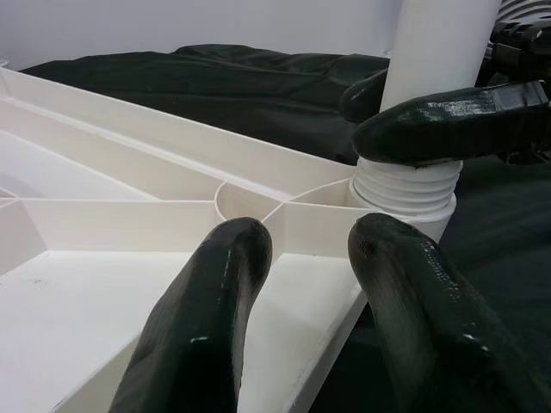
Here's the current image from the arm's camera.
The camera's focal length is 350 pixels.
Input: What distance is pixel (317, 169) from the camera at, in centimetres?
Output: It's about 21 centimetres away.
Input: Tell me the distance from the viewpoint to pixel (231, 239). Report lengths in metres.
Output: Roughly 0.08 metres from the viewpoint.
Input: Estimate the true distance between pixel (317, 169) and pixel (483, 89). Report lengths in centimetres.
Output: About 10 centimetres.
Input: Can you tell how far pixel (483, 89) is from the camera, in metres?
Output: Looks like 0.14 metres.
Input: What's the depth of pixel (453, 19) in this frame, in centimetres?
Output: I'd estimate 13 centimetres.
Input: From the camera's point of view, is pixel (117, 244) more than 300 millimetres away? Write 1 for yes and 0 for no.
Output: 0
